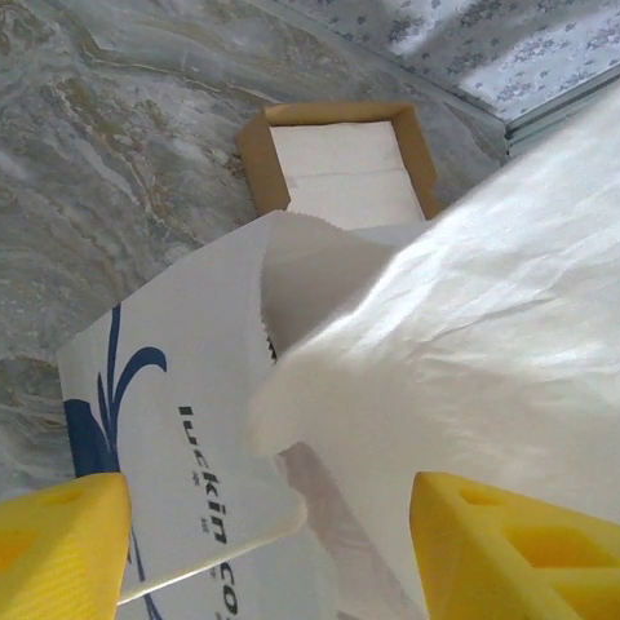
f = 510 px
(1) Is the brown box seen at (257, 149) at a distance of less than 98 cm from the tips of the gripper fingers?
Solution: Yes.
